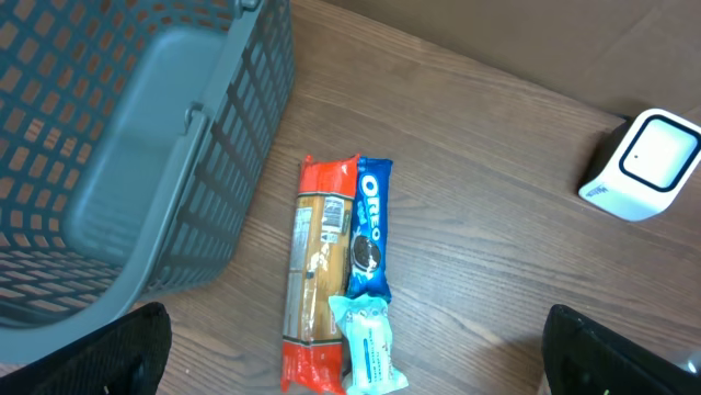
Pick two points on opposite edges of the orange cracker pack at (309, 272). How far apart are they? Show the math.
Real size ~ 7.2 cm
Endpoints: (289, 271), (346, 275)
Size in pixels = sqrt((346 - 289)**2 + (275 - 271)**2) = 57 px
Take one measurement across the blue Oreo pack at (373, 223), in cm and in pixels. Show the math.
Real size ~ 17.8 cm
Endpoints: (368, 293), (378, 159)
Size in pixels = sqrt((378 - 368)**2 + (293 - 159)**2) = 134 px
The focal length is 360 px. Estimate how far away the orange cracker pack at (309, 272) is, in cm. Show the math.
Distance = focal length * real size / size in pixels = 360 * 7.2 / 57 = 45.5 cm
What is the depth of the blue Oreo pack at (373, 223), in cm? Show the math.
Distance = focal length * real size / size in pixels = 360 * 17.8 / 134 = 47.8 cm
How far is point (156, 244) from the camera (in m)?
0.220
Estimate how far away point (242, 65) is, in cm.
28.3
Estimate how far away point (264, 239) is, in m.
0.493
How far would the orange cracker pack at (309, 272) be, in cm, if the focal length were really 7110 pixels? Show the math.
Distance = focal length * real size / size in pixels = 7110 * 7.2 / 57 = 898.1 cm
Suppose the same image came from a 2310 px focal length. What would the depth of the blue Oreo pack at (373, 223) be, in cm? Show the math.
Distance = focal length * real size / size in pixels = 2310 * 17.8 / 134 = 306.9 cm
